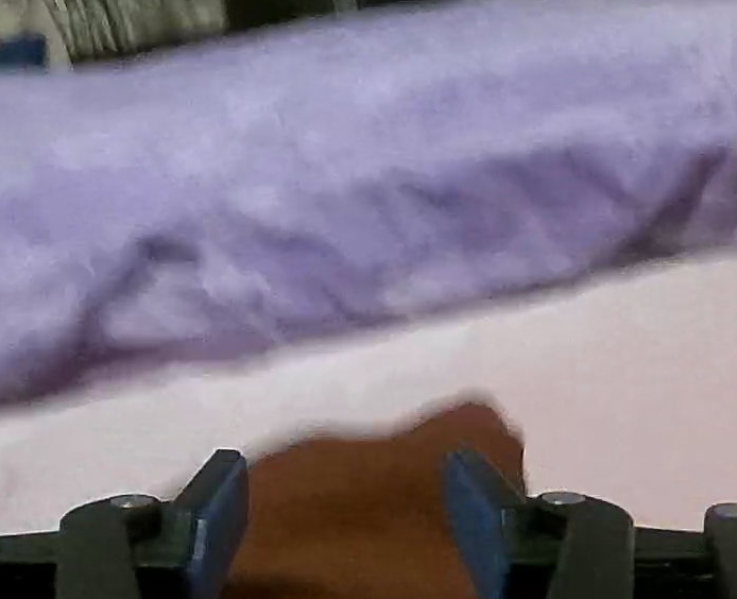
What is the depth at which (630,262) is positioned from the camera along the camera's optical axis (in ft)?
1.614

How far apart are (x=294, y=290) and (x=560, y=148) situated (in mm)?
200

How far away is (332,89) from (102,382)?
1.239 feet

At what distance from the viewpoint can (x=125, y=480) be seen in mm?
397

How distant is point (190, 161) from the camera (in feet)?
2.252

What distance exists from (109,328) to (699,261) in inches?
15.18

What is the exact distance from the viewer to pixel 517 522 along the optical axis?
97 mm

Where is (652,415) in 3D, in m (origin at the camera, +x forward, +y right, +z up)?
(0.362, 0.137, -0.056)

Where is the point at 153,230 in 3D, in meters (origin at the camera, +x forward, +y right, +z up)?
(0.539, -0.150, 0.048)

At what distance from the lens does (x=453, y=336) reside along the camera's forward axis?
18.45 inches

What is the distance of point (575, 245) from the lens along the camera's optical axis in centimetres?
49.4

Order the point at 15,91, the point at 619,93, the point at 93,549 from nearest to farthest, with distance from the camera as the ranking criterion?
the point at 93,549 < the point at 619,93 < the point at 15,91

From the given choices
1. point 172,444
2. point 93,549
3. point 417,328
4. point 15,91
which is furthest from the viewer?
point 15,91

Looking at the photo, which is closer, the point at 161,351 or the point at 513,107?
the point at 161,351

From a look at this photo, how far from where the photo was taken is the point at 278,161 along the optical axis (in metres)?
0.629

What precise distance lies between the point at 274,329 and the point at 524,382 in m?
0.168

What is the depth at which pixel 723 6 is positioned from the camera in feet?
2.321

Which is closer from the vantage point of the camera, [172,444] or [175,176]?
[172,444]

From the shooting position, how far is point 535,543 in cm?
9.4

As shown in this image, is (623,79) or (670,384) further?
(623,79)

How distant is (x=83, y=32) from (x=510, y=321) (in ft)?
6.833

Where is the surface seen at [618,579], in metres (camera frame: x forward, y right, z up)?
(0.077, 0.026, -0.029)

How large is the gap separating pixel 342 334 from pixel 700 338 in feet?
0.713
